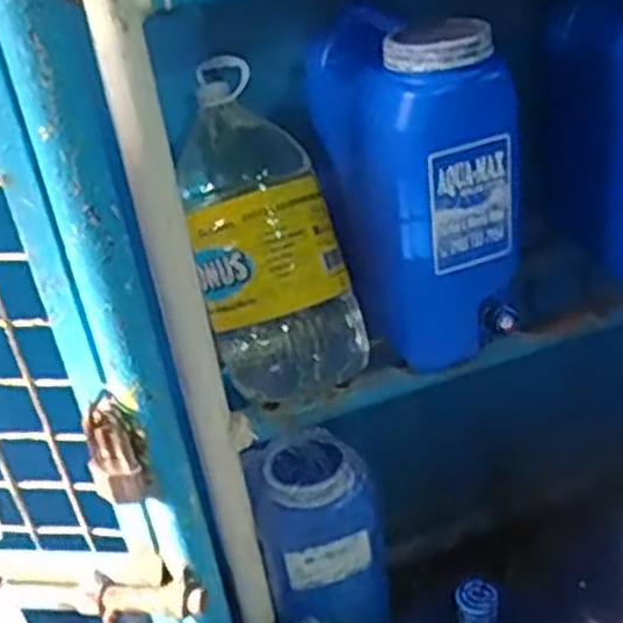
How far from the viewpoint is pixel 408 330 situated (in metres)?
1.178

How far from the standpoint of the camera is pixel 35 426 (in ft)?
2.304

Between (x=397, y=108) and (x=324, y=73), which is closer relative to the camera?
(x=397, y=108)

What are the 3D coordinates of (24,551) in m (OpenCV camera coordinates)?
(-0.254, 0.214, 0.791)

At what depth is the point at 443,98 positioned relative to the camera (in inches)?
37.50

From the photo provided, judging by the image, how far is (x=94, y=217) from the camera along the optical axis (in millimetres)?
569

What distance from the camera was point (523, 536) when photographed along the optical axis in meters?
1.848

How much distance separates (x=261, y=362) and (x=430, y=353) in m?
0.230

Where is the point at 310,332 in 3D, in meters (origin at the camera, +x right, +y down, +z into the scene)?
(-0.001, 0.027, 1.142)

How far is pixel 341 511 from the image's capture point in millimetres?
1228

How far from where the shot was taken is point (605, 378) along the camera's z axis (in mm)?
1623

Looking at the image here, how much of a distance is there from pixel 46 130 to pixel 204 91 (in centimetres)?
66.0

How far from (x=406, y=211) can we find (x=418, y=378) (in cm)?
25.1

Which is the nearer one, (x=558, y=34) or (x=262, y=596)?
(x=558, y=34)

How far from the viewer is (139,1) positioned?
85.9 cm

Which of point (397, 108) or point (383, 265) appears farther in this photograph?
point (383, 265)

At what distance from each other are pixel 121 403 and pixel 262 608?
2.546 ft

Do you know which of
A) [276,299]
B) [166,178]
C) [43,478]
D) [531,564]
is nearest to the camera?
[43,478]

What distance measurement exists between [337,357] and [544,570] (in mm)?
928

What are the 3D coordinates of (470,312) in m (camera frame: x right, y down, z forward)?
(0.207, 0.002, 1.135)

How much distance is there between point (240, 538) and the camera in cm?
124.6

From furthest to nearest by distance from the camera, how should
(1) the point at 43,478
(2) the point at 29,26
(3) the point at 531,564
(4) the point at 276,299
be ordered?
(3) the point at 531,564, (4) the point at 276,299, (1) the point at 43,478, (2) the point at 29,26

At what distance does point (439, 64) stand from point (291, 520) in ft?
2.112
